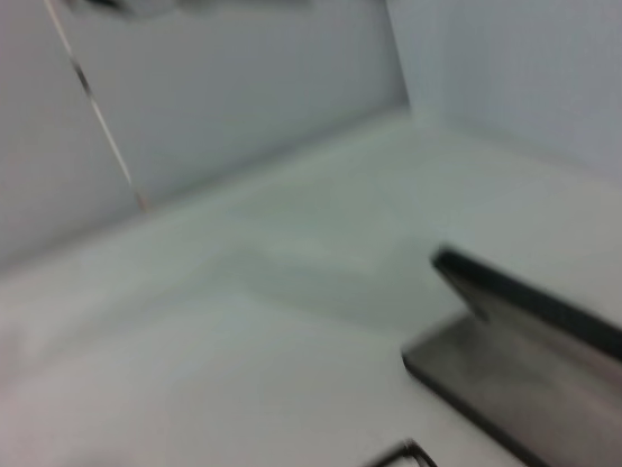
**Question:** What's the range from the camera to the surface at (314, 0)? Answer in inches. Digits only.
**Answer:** 32.6

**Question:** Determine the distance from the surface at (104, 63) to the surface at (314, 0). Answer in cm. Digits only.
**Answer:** 26.1

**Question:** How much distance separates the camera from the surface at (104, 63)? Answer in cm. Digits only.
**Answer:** 77.3

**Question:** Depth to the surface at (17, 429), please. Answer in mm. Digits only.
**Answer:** 576

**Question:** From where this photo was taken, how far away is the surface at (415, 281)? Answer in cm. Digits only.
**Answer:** 60.7

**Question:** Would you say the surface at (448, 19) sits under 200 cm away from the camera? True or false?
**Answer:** true

